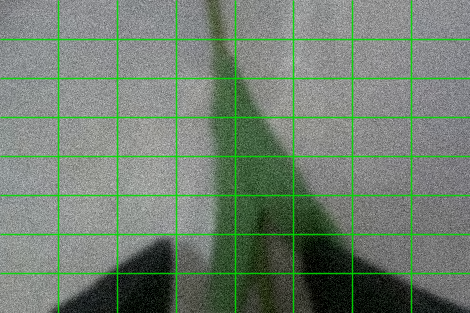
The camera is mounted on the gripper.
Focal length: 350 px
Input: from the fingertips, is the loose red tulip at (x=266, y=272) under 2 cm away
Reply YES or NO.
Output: YES
